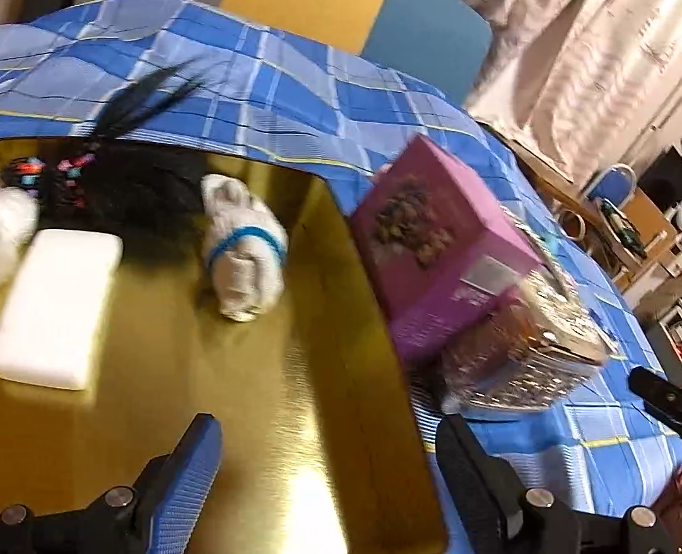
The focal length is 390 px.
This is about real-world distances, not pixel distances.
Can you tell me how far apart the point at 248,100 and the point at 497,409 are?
52.7 cm

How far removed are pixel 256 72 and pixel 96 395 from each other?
1.851 ft

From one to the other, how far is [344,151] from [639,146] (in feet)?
7.339

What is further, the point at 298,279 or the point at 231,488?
the point at 298,279

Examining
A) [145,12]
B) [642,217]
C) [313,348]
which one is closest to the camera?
[313,348]

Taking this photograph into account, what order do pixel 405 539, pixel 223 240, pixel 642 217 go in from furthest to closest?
pixel 642 217 → pixel 223 240 → pixel 405 539

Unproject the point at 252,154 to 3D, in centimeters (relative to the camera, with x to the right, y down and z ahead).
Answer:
(-9.2, -13.1, 39.0)

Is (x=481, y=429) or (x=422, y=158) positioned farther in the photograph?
(x=481, y=429)

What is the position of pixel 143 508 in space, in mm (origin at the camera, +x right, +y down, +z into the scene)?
(-43, 49, 65)

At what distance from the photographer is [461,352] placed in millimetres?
248

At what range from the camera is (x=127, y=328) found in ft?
0.660

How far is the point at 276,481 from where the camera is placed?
6.99 inches

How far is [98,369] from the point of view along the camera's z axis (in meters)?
0.175

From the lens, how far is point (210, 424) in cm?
10.6

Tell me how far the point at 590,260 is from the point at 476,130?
0.423 metres

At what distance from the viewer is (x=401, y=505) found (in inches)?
6.55

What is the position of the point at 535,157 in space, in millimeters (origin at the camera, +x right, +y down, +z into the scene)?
(754, -478, 1325)

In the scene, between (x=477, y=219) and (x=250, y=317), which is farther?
(x=250, y=317)

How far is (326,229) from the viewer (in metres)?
0.291

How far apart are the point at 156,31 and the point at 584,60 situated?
4.889 feet

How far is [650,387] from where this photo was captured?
0.183 m

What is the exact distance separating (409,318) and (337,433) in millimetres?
79

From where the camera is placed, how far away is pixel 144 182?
234 millimetres
